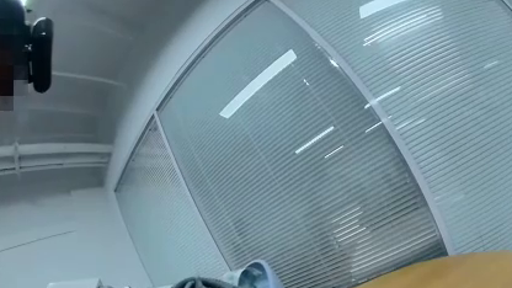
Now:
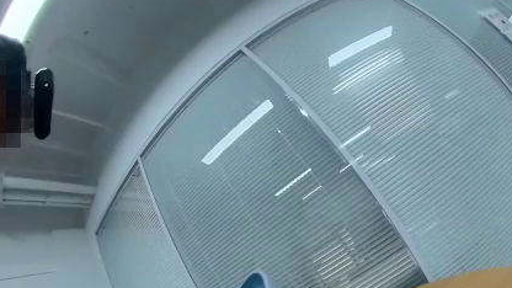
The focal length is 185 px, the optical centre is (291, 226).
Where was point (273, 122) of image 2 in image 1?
[298, 71]
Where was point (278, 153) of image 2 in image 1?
[302, 105]
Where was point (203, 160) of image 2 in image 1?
[222, 113]
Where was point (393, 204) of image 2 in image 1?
[421, 170]
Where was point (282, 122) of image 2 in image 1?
[308, 71]
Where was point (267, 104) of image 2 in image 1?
[291, 53]
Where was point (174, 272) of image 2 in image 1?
[192, 226]
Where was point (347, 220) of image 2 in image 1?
[371, 182]
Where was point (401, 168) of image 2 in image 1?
[434, 131]
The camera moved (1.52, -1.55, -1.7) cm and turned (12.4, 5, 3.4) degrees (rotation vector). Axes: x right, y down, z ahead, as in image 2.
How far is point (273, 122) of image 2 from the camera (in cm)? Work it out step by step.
Match in image 1: (298, 71)
Lens distortion: too large to triangulate
Estimated depth ≈ 88.3 cm
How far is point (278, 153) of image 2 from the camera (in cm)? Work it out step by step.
Match in image 1: (302, 105)
Lens distortion: too large to triangulate
Estimated depth ≈ 88.2 cm
